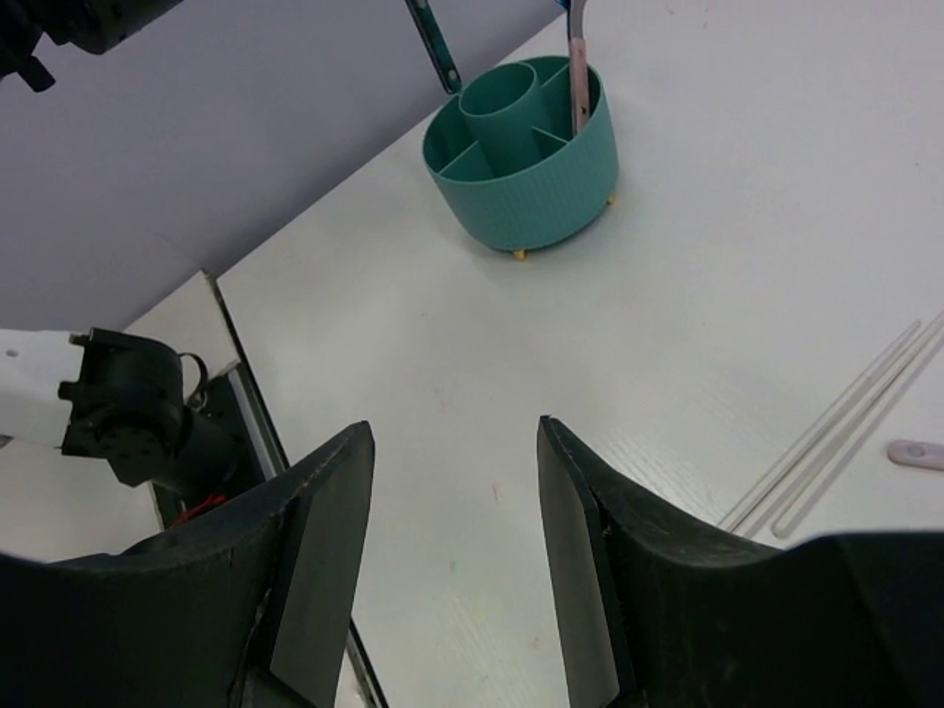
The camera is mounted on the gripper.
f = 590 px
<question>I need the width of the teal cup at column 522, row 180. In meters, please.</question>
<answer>Around 0.136 m</answer>
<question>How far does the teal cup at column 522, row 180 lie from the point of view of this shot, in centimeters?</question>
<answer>Around 40.4 cm</answer>
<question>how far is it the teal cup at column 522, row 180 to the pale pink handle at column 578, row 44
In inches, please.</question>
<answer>Around 5.0 in</answer>
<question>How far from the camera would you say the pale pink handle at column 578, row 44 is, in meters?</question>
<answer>Around 0.437 m</answer>
